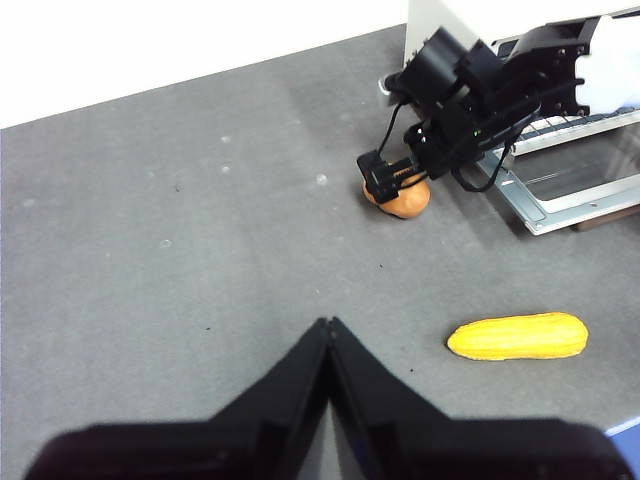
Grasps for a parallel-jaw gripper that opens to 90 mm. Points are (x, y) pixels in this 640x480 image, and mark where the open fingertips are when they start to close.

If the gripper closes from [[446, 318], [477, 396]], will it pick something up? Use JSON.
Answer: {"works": false, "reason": "off_balance"}

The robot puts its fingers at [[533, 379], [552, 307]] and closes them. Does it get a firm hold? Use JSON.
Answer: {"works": true}

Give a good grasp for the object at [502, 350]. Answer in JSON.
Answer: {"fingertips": [[504, 311], [519, 379]]}

